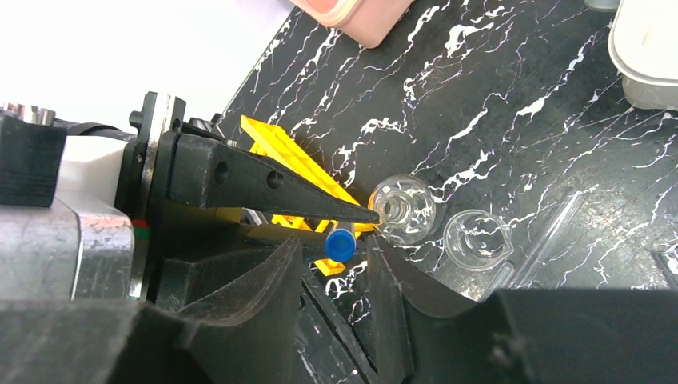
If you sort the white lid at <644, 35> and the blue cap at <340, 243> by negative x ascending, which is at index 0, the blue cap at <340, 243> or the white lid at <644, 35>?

the white lid

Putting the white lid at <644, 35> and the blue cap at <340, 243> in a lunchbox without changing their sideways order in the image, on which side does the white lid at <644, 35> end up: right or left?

right

